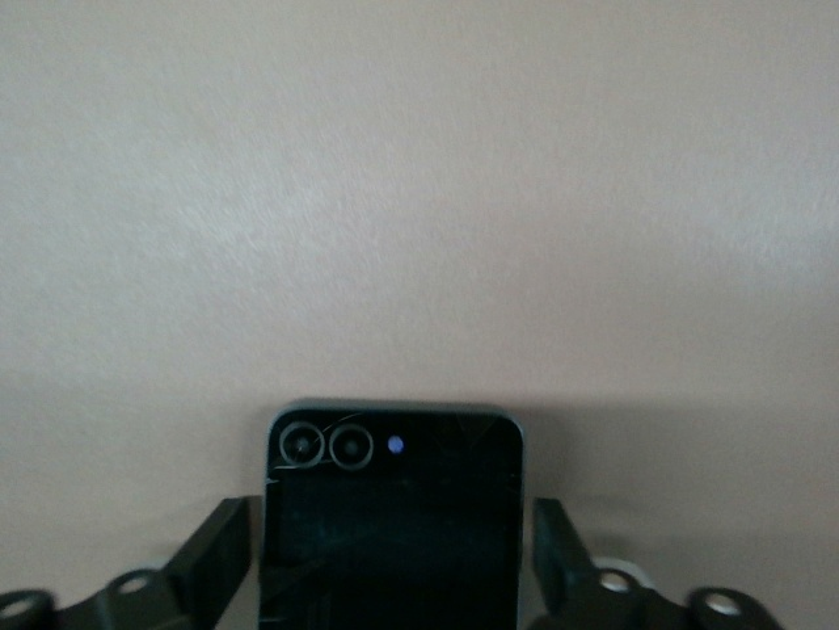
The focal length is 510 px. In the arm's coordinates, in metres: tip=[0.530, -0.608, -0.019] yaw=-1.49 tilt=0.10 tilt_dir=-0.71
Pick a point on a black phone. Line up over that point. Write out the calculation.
Black phone: at (392, 519)
Spot straight below the gripper: (391, 513)
Gap right in the picture ≈ 0.001 m
Gap up in the picture ≈ 0.008 m
Picture right, in the arm's axes = (cos(yaw), sin(yaw)) = (cos(-1.49), sin(-1.49)) = (0.081, -0.997)
Picture up, in the arm's axes = (-sin(yaw), cos(yaw)) = (0.997, 0.081)
Move = gap right * picture right + gap up * picture up = 0.001 * (0.081, -0.997) + 0.008 * (0.997, 0.081) = (0.008, 0.000) m
Target = tip + move = (0.530, -0.608) + (0.008, 0.000) = (0.538, -0.608) m
Length of the move = sqrt(0.008^2 + 0.000^2) = 0.008 m
Lined up before moving (within 0.02 m)? 0.008 < 0.02, so yes
